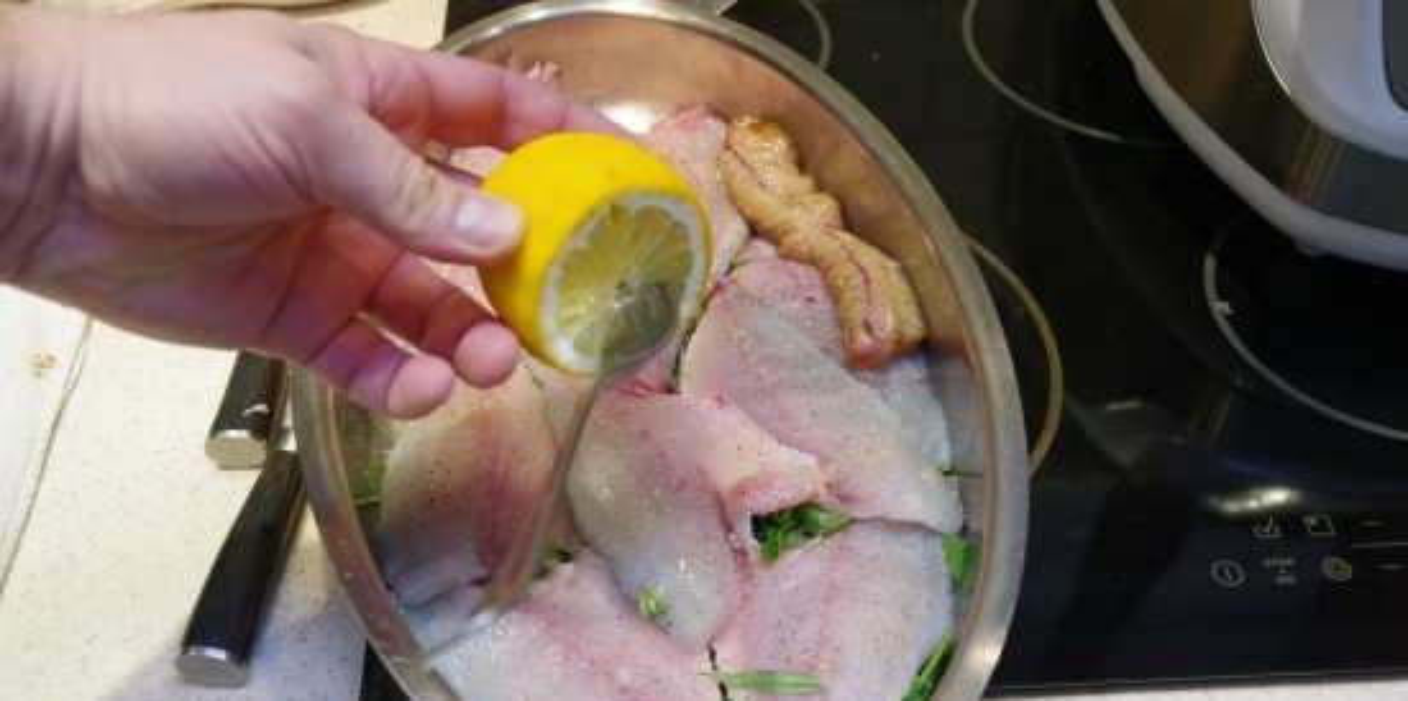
(1) how much deeper in the frame is the raw fish fillet at <815, 410> than the lemon half at <592, 241>
Use millimeters. Answer in a sentence.
Solution: Seen from the camera, the raw fish fillet at <815, 410> lies further off than the lemon half at <592, 241> by about 120 millimetres.
(2) What's the camera's distance to the browned fish piece in millimeters? Answer in a sentence.
Solution: In camera coordinates, the browned fish piece has a depth of 739 millimetres.
(3) Report the depth value at the spot at pixel <497, 482>. Use millimeters. Answer in a sentence.
Solution: From the viewpoint of this photo, the spot at pixel <497, 482> is 664 millimetres away.
(4) Out of the spot at pixel <866, 42> and the spot at pixel <910, 530>, which is closer in? Answer in a sentence.
Solution: Comparing how far the spot at pixel <866, 42> and the spot at pixel <910, 530> are from the camera, the nearer is the spot at pixel <910, 530>.
(5) Q: distance between the browned fish piece at <820, 241> and the spot at pixel <497, 482> in millimeters? Answer in a sentence.
Solution: The 3D distance between the browned fish piece at <820, 241> and the spot at pixel <497, 482> comes to 167 millimetres.
